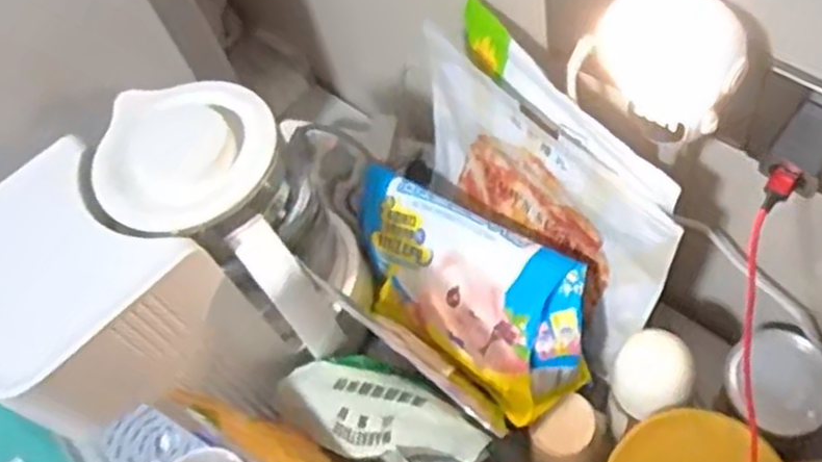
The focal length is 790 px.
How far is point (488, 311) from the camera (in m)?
0.61
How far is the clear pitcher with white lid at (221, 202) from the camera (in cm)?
66.5
